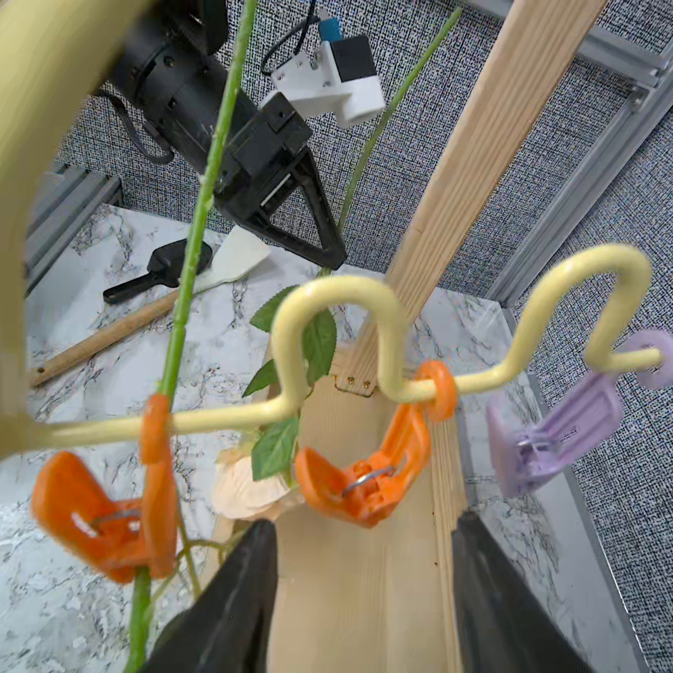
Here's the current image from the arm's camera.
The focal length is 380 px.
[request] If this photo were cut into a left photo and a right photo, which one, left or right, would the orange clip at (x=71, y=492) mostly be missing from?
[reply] right
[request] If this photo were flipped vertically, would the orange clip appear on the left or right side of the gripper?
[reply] left
